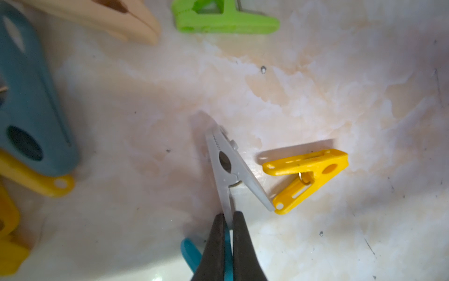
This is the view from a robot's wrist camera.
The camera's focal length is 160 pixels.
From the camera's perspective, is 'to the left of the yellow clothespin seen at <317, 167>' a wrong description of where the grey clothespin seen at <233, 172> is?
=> no
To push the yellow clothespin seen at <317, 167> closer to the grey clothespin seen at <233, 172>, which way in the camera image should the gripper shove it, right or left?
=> left
